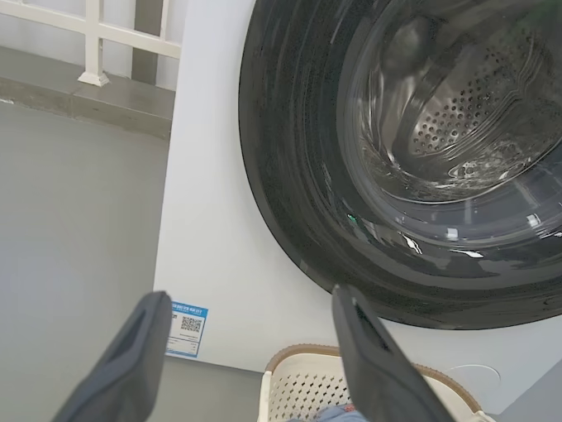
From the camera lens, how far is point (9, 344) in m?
0.511

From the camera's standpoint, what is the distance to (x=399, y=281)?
0.441 metres

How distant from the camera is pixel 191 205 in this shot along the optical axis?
42.1cm

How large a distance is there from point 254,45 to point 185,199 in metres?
0.171

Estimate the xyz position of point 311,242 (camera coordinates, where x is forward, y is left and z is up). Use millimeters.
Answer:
(415, -30, -33)

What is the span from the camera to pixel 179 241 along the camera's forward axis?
446 millimetres

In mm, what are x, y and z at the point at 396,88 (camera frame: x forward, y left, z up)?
(409, -112, 119)

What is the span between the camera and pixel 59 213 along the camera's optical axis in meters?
0.742

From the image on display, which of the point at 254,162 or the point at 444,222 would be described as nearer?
the point at 254,162

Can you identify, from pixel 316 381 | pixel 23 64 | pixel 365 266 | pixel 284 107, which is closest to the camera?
pixel 284 107

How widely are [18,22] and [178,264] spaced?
3.214ft

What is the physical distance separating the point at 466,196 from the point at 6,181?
0.802m

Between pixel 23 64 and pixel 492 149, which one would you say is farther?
pixel 23 64

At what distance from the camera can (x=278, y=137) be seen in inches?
14.31

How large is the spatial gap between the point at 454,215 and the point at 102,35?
0.944 meters

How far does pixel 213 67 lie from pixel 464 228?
12.62 inches

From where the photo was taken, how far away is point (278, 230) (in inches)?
16.04

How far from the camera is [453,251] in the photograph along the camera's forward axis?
17.59 inches

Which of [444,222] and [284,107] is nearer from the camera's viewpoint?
[284,107]

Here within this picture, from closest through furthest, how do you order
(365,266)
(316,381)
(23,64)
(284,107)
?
(284,107) < (365,266) < (316,381) < (23,64)

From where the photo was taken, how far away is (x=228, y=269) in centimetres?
46.6

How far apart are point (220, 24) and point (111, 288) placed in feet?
1.517

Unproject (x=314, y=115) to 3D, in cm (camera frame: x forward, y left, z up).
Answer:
(36.7, -2.9, 8.4)
